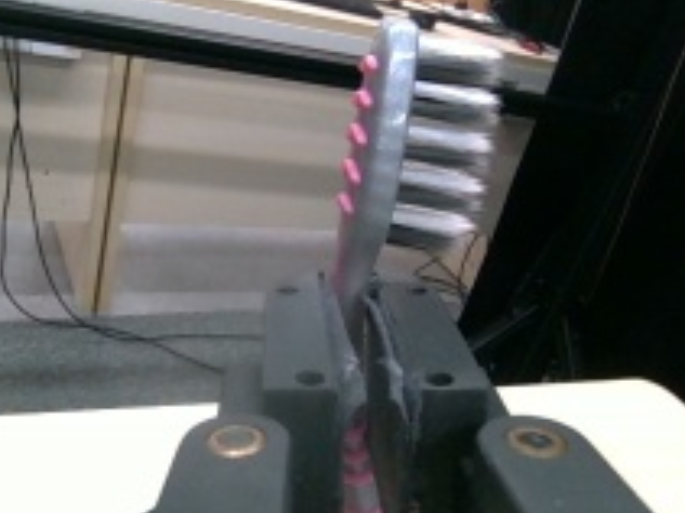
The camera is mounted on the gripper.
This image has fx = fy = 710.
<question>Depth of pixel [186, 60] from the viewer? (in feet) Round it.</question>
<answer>Somewhere near 3 feet.</answer>
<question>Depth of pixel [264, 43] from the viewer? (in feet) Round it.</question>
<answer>Somewhere near 4 feet.</answer>
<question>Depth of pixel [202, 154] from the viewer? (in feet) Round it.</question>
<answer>Somewhere near 5 feet.</answer>
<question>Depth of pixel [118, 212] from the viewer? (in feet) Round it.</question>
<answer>Somewhere near 5 feet.</answer>
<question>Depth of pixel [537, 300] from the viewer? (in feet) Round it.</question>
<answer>Somewhere near 5 feet.</answer>
